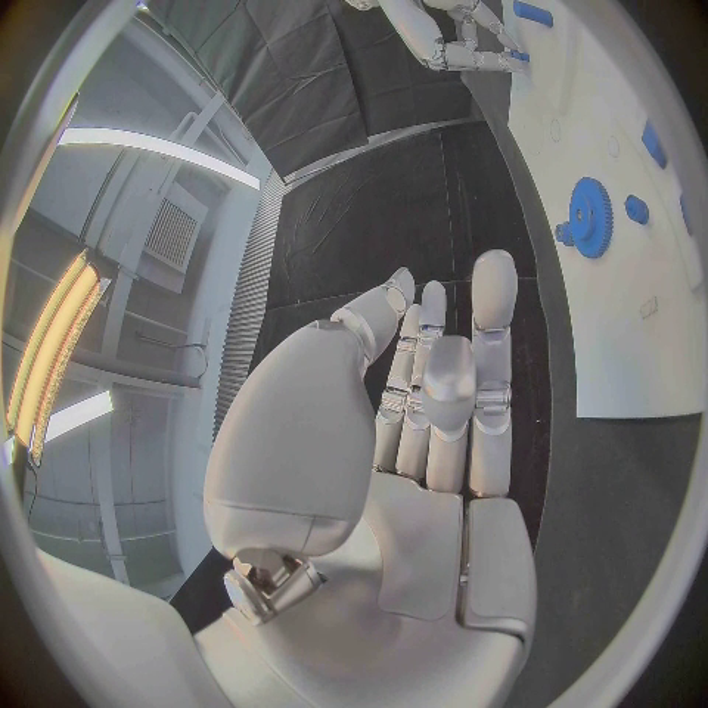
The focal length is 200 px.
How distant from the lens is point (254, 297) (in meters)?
1.241

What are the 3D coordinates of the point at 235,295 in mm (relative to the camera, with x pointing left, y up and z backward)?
(962, 372, -1369)

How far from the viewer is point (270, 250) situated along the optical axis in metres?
1.248

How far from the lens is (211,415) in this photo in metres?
1.286

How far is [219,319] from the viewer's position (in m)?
1.403

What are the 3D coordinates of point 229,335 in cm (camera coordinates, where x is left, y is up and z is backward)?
(96.1, 11.7, -131.1)

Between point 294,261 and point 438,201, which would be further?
point 294,261

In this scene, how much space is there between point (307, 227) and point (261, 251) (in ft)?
1.470

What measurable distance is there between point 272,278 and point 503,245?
1.249m

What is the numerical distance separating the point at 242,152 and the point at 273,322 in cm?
231.6

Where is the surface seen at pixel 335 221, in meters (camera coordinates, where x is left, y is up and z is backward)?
(0.125, 0.585, -1.004)

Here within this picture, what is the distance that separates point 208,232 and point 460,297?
239.6 centimetres

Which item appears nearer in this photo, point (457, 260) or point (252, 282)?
point (457, 260)

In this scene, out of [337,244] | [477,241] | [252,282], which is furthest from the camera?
[252,282]

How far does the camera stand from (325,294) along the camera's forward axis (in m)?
0.956

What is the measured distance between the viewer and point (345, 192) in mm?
1008

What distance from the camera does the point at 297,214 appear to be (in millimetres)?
1179

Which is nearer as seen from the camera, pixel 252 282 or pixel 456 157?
pixel 456 157

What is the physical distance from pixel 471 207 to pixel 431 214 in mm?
177

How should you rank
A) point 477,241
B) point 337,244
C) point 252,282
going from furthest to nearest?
point 252,282 → point 337,244 → point 477,241

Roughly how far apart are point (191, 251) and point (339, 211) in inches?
59.01

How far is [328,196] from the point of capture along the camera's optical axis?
3.511 feet

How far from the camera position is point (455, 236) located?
704 mm
